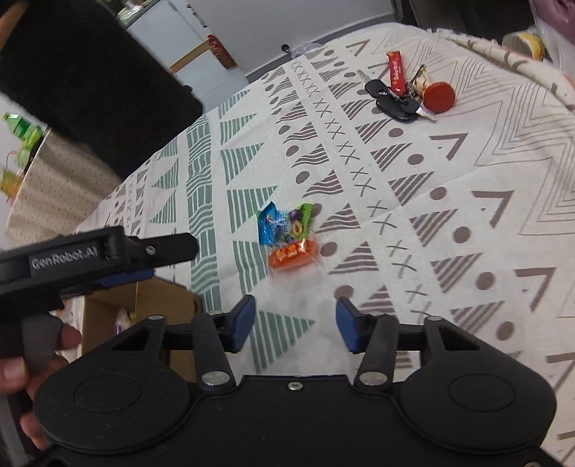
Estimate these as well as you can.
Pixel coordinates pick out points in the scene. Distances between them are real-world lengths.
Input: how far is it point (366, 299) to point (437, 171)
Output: 14.5 centimeters or so.
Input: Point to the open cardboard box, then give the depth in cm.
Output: (158, 305), 24.1 centimeters
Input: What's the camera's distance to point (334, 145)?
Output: About 30.8 centimeters.
